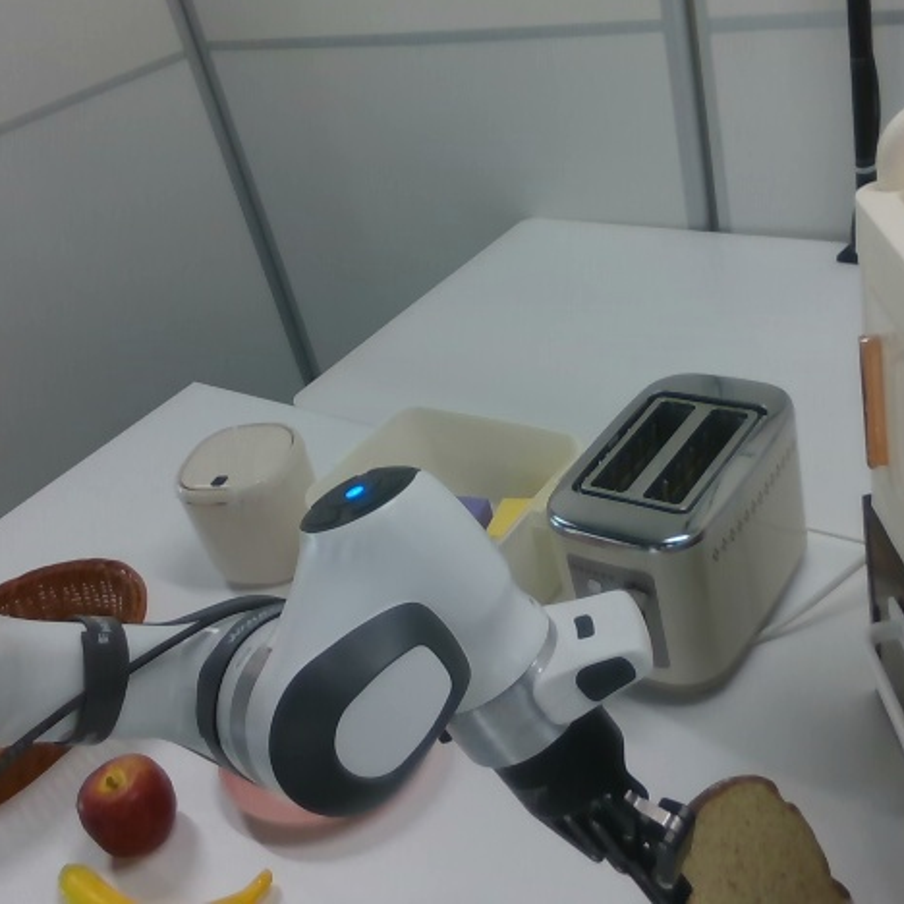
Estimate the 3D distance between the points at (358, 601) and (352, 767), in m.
0.081
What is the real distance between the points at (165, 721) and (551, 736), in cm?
21.3
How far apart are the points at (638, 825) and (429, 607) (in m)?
0.210
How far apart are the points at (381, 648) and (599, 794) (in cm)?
18.7
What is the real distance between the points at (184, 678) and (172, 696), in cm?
1.1
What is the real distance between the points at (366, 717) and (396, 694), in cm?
1.9
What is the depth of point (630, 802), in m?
0.696
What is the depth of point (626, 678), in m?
0.654
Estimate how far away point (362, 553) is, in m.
0.595
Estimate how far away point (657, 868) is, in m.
0.717
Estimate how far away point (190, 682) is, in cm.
64.5
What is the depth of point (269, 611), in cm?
66.0
